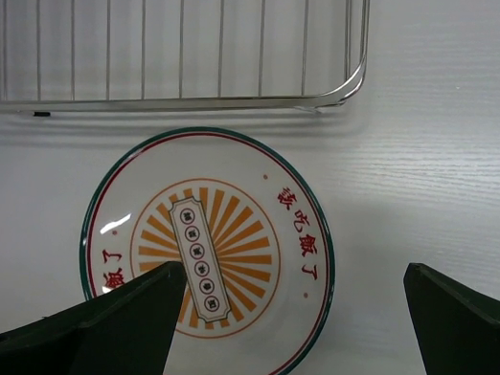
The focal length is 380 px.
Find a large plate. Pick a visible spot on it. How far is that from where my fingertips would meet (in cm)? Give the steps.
Where the fingertips would meet: at (291, 270), depth ≈ 14.9 cm
Large plate: at (207, 259), depth ≈ 28.7 cm
Ahead = object depth - fingertip depth = 28.7 - 14.9 = 13.8 cm
Right of the fingertips ≈ -6.6 cm
Down from the fingertips ≈ 1.2 cm
Straight-line distance = √(ahead² + right² + down²) = √(13.8² + (-6.6)² + 1.2²) = 15.3 cm
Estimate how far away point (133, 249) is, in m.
0.30
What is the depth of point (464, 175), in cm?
25.3
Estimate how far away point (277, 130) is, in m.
0.28
